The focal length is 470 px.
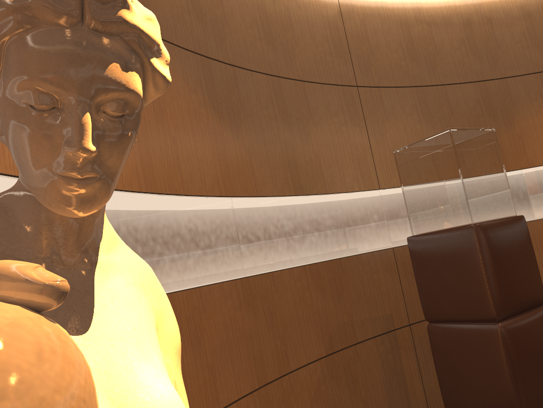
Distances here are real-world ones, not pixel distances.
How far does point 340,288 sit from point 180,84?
149 centimetres

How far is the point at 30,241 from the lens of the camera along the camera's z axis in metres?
0.48

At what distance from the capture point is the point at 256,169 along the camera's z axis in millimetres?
2553

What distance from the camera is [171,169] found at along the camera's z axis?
204cm

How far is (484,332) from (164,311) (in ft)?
6.94

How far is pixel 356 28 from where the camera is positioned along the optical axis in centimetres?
343

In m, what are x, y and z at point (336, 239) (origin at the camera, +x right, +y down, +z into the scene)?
(0.40, 0.22, 2.90)

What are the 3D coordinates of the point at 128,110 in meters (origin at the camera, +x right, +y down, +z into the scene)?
(-0.15, -0.09, 0.48)

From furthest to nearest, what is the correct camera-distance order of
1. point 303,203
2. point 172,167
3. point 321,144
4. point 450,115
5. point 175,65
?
point 450,115 → point 321,144 → point 303,203 → point 175,65 → point 172,167

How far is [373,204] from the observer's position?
124 inches

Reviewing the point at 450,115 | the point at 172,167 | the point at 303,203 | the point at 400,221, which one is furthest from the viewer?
the point at 450,115

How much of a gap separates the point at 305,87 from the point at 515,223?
57.9 inches

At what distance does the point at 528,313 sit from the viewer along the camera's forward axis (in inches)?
94.6

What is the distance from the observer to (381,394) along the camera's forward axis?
9.30ft

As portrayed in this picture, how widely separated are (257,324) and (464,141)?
55.9 inches

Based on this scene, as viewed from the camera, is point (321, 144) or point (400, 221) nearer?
point (321, 144)

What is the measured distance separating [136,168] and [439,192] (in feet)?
5.15

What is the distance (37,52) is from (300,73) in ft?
8.92

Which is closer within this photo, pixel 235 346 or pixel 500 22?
pixel 235 346

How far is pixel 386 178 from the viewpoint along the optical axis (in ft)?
10.7

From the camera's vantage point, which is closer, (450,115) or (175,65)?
(175,65)

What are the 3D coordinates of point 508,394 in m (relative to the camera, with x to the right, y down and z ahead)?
(1.12, 0.90, 2.23)

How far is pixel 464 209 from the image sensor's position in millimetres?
2383
